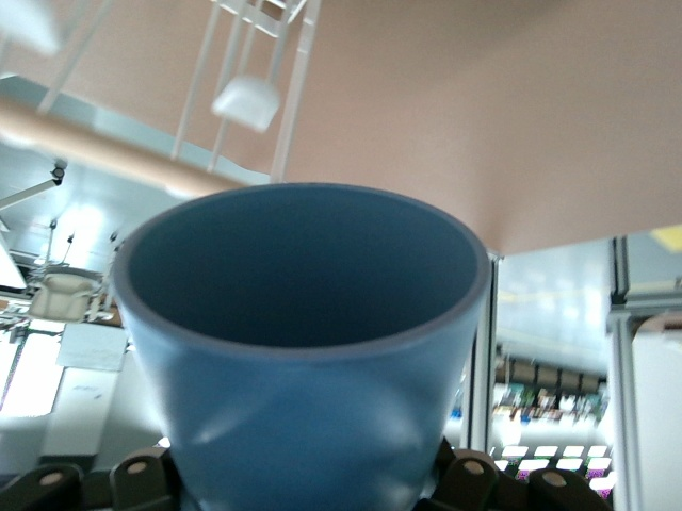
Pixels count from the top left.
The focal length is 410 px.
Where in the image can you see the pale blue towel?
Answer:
can't see any pale blue towel
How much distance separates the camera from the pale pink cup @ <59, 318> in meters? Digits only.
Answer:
pale pink cup not found
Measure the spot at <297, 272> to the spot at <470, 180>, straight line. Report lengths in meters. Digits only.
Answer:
0.407
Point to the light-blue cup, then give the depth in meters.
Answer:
<304, 352>, 0.069m
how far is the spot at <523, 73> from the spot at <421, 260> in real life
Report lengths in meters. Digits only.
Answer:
0.267
